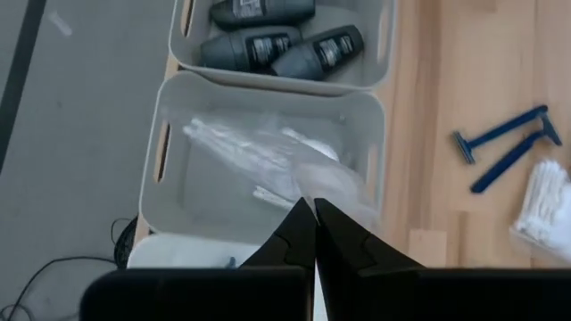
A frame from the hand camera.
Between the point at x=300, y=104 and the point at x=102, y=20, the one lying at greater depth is the point at x=102, y=20.
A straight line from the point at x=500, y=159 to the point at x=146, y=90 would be 1.222 metres long.
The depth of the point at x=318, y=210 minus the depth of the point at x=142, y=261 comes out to -0.150 metres.
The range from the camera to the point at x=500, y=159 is 0.322 metres.
